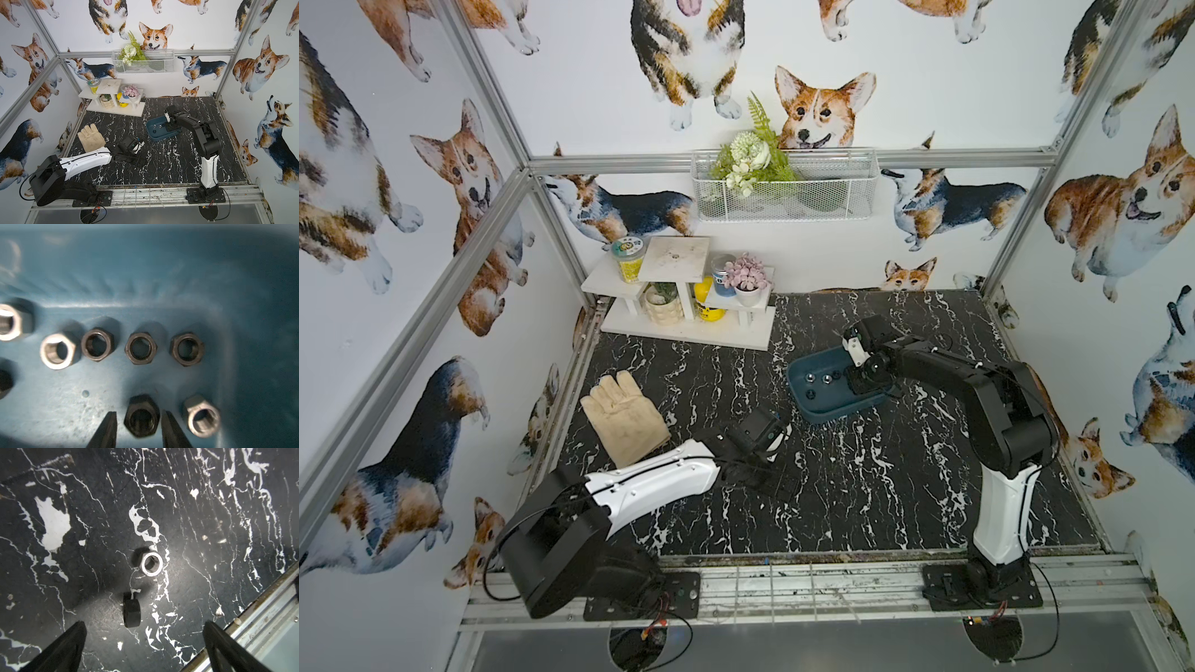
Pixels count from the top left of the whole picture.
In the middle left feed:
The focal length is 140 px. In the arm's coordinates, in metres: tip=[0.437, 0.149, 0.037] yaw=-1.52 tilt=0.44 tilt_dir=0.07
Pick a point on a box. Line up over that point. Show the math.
Box: at (270, 309)
Where the gripper would land: (140, 411)
Error right in the image ≈ 0.062 m
Error up in the image ≈ 0.065 m
Image right, in the arm's axes = (cos(yaw), sin(yaw)) = (cos(-1.52), sin(-1.52)) = (0.051, -0.999)
Image up, in the arm's axes = (-sin(yaw), cos(yaw)) = (0.999, 0.051)
Move = error right × image right + error up × image up = 0.062 × (0.051, -0.999) + 0.065 × (0.999, 0.051) = (0.068, -0.059) m
Goal = tip + move = (0.437, 0.149) + (0.068, -0.059) = (0.505, 0.090) m
Length of the move = √(0.068² + (-0.059)²) = 0.090 m
Lined up to begin with (within 0.02 m)? 0.090 ≥ 0.02, so no
